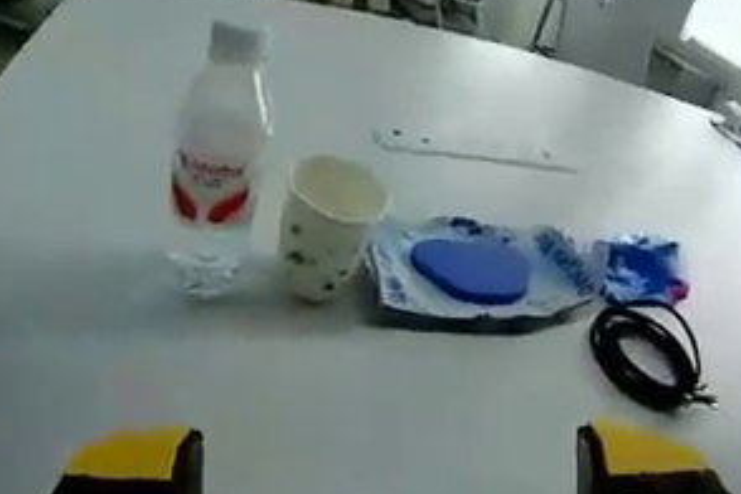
teleop here, will the paper cup at (x=326, y=225) fit between the pads at 6.7 centimetres open?
Yes
Is the blue disc at (x=472, y=270) or is the blue packet at (x=641, y=268) the farther one from the camera?
The blue packet
how long the paper cup at (x=326, y=225) in real life
~10.1 centimetres
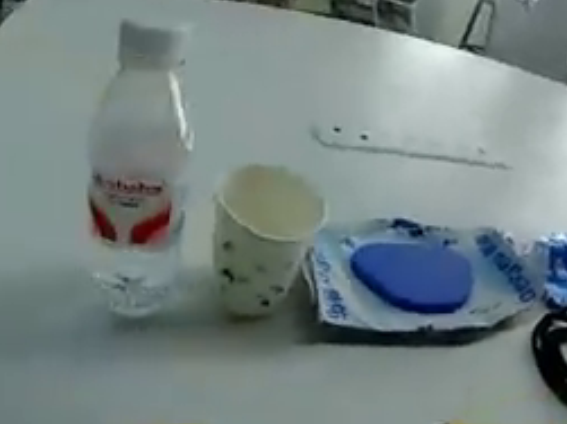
Is the blue disc at (x=414, y=280) or is the paper cup at (x=265, y=237) the farther one from the camera?
The blue disc
